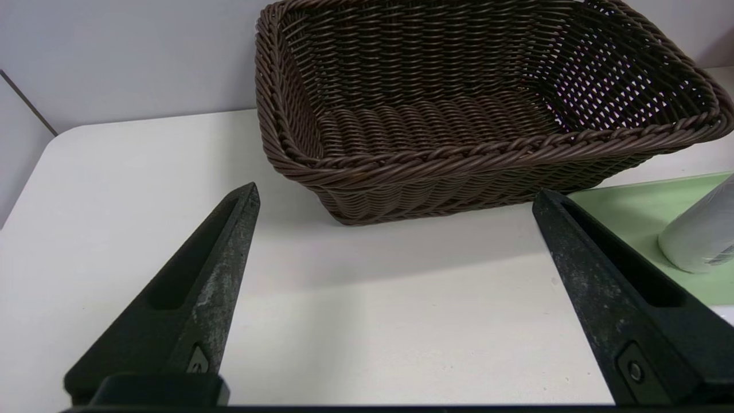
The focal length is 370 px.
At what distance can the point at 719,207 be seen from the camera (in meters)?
0.230

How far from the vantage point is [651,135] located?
211mm

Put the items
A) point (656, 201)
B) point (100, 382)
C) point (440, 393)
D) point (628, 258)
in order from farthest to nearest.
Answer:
point (656, 201) > point (440, 393) > point (628, 258) > point (100, 382)

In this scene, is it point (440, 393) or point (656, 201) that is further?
point (656, 201)

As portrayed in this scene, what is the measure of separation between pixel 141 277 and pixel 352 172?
185 millimetres

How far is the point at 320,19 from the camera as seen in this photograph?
303 millimetres

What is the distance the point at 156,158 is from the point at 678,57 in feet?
1.396

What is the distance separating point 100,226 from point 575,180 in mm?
372

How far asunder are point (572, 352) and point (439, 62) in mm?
264

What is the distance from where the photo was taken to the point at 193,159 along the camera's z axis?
338mm

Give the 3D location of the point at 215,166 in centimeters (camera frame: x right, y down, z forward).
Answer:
(-13.6, -3.9, 33.3)

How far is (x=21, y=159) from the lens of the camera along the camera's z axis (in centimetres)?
32.3

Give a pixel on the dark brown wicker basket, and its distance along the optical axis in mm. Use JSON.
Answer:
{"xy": [487, 166], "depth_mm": 199}

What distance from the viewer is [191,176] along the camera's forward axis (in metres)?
0.325

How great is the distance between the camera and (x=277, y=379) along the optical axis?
0.223 m

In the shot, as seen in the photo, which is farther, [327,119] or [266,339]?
[327,119]

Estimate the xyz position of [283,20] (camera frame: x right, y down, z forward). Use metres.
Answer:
(-0.065, -0.148, 0.288)

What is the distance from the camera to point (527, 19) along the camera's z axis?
334mm
